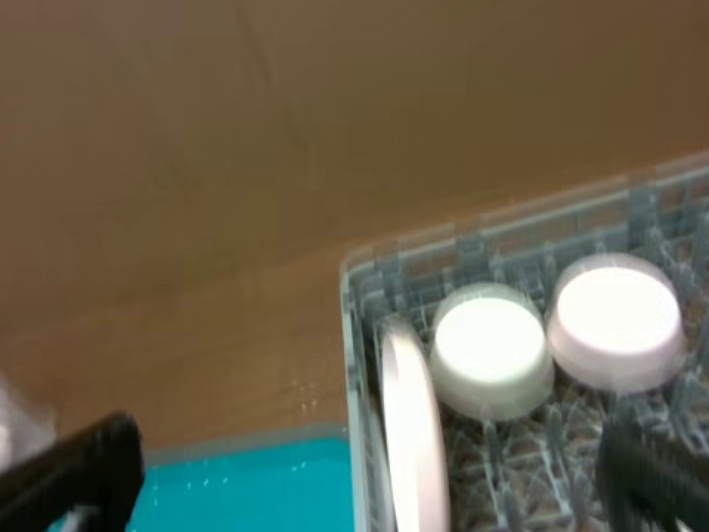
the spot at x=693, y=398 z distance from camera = 15.1 inches
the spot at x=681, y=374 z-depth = 17.1 inches
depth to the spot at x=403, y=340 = 13.8 inches
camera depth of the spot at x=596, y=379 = 16.0 inches
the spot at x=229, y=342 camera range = 26.8 inches
